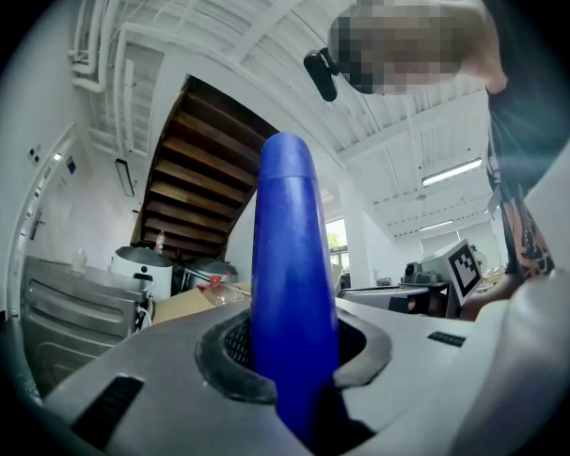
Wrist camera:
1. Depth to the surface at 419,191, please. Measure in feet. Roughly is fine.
~6 ft
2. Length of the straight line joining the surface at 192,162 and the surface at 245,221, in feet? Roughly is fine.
~3 ft
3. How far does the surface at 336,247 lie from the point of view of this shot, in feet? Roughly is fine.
~15 ft
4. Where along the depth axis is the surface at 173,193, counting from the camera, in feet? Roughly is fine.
~5 ft
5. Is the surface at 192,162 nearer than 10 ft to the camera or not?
yes
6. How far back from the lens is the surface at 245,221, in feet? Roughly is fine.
~7 ft
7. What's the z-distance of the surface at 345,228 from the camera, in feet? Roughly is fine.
~6 ft
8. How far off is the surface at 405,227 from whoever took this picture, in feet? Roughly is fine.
~12 ft
